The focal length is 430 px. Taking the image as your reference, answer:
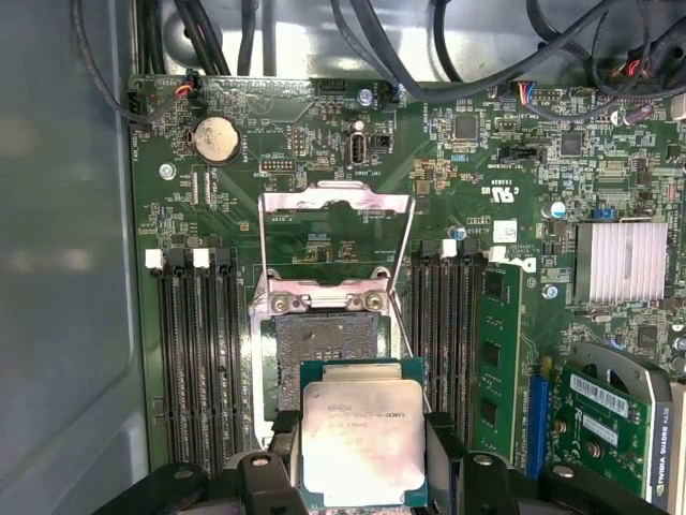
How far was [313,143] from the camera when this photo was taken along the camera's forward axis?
20.7cm

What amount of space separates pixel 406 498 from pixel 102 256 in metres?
0.149

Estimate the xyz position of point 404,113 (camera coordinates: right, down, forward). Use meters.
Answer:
(0.032, -0.074, 0.210)

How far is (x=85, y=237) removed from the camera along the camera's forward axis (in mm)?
158

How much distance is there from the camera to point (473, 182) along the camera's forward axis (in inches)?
8.58

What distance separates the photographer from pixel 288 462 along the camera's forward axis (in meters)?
0.115

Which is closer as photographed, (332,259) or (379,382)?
(379,382)

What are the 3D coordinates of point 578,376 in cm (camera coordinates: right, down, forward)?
(11.2, 5.3, 19.9)

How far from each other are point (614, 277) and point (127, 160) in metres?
0.248

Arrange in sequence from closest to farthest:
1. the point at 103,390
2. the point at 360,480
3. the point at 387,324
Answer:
the point at 360,480 → the point at 103,390 → the point at 387,324

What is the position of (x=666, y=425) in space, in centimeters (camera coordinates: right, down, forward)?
(12.7, 6.4, 16.5)

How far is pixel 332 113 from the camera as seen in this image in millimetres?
206

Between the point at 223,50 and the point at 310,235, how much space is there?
103 mm

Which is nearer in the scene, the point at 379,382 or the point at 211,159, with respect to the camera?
the point at 379,382

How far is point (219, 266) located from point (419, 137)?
4.58 inches

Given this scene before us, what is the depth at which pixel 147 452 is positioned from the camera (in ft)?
0.696

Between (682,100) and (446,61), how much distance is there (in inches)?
5.03

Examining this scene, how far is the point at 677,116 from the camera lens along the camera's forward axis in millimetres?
225

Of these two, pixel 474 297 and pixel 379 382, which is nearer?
pixel 379 382

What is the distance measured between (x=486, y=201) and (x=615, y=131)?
0.267 ft

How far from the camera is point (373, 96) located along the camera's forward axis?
0.681 ft

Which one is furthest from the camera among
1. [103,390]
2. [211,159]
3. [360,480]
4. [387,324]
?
[387,324]

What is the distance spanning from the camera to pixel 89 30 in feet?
0.533
